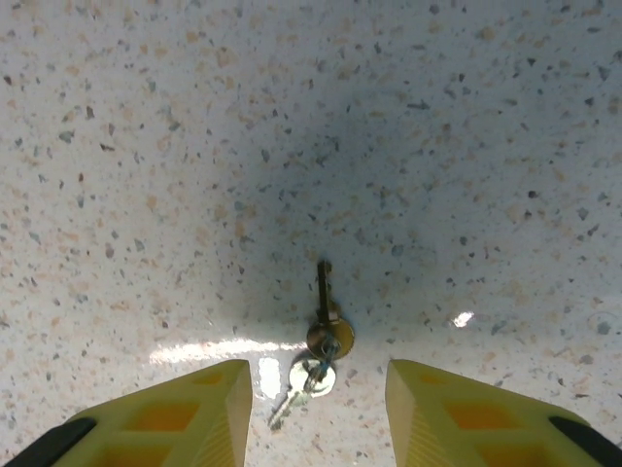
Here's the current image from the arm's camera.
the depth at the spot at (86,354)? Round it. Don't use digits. Twelve centimetres.
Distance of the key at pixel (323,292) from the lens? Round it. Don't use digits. Eleven centimetres.
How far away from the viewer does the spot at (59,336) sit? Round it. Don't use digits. Twelve centimetres.
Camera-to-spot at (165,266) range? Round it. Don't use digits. Eleven centimetres.
